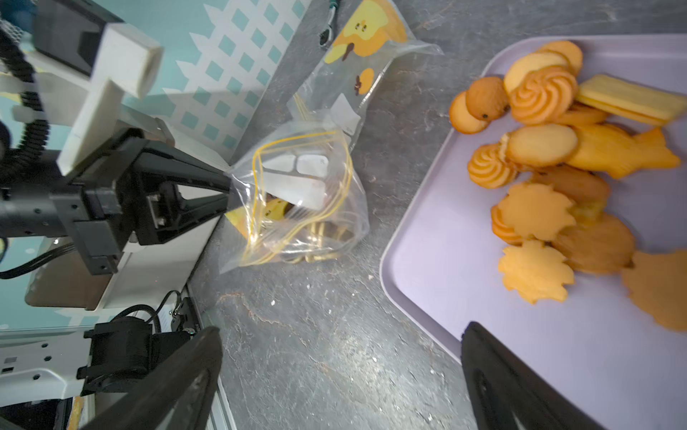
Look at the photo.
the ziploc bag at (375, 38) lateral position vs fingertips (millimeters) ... right 43
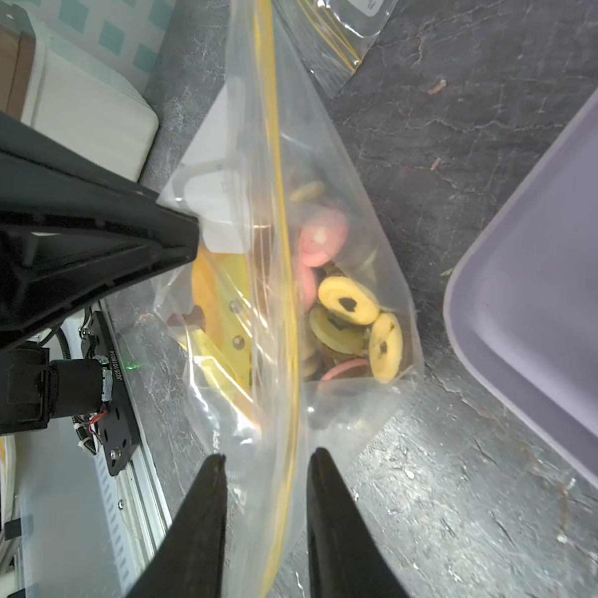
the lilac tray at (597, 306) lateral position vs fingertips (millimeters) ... right 127
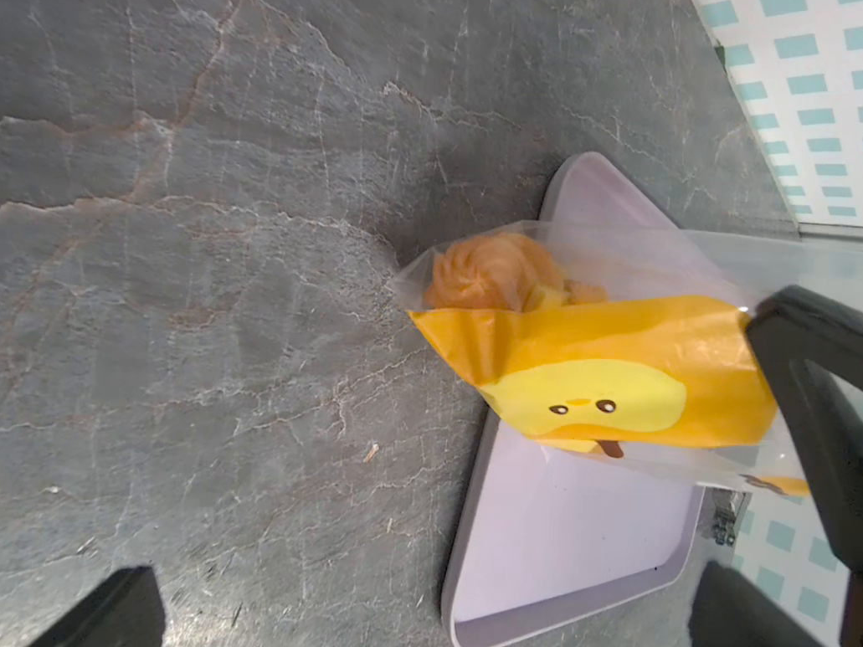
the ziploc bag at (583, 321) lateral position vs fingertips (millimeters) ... right 58
